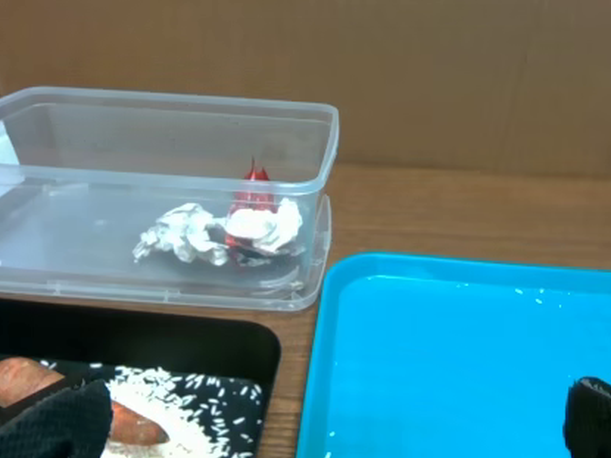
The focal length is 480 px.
Calculate the distance from the point at (349,424) to the point at (574,50). I need it in centimetres.
Around 48.8cm.
depth of the point at (379,393)
I need it in centimetres.
Around 30.1cm.
What depth does the camera see the point at (589,329) at in centimetres?
Around 35.0cm.
How much distance separates the camera from the point at (317,189) in centimetres?
Around 31.9cm.
